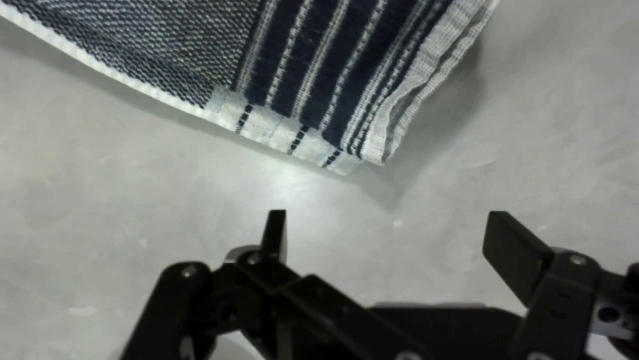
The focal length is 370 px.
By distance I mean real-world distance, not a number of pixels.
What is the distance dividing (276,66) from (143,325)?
0.566 feet

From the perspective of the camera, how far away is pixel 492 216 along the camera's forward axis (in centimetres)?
15.5

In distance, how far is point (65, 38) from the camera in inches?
8.40

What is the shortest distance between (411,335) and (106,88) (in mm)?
256

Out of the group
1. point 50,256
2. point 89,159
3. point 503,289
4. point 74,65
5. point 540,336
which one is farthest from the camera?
point 503,289

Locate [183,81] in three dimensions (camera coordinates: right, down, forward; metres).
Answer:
(-0.085, -0.062, 0.229)

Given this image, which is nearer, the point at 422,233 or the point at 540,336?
the point at 540,336

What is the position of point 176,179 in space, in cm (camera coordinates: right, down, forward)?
(-10.7, -0.1, 27.5)

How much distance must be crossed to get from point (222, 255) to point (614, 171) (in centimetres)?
32.1

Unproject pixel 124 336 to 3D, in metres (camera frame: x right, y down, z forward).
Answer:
(-0.173, 0.136, 0.324)

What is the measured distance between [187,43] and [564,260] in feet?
0.681

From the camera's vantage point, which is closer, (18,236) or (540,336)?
(540,336)

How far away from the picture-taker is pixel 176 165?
0.272 meters

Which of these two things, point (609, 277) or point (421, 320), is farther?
point (609, 277)

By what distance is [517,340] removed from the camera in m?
0.074

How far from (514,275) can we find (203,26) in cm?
19.9

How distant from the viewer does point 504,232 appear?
144mm

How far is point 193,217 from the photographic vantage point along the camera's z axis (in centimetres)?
28.7

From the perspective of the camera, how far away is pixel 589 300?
0.089m

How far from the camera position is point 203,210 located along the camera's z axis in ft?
0.936

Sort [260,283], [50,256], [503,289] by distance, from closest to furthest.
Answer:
[260,283] → [50,256] → [503,289]

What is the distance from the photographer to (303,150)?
25.7 centimetres

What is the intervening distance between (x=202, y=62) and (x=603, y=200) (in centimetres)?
32.5
